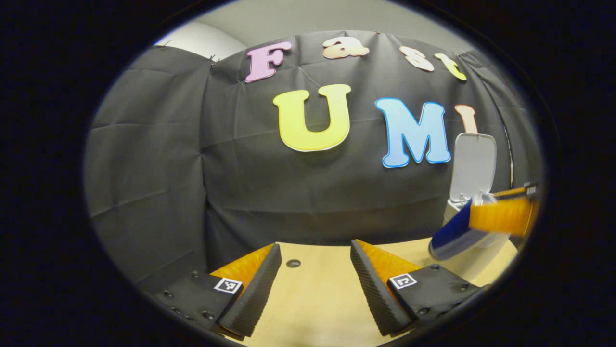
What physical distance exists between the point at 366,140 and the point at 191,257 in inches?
47.73

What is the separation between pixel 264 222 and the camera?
734mm

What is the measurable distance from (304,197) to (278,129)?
361 millimetres

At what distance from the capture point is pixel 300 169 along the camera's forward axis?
658 millimetres

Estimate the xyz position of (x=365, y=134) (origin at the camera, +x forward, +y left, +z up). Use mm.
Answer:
(603, -242, 207)

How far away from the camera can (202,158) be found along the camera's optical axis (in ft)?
2.424

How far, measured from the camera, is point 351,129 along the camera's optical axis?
0.610 metres

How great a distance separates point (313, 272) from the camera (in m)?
0.494

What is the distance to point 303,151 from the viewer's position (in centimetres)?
63.9

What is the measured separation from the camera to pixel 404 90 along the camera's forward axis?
0.535 m

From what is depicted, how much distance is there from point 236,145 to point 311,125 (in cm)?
38.7

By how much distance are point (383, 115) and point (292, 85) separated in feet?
1.509

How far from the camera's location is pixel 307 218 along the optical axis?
0.680 meters

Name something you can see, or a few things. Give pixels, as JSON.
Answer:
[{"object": "bin", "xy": [452, 207]}, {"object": "can", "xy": [454, 233]}]

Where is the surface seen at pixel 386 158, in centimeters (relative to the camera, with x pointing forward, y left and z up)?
(58.9, -32.8, 9.0)
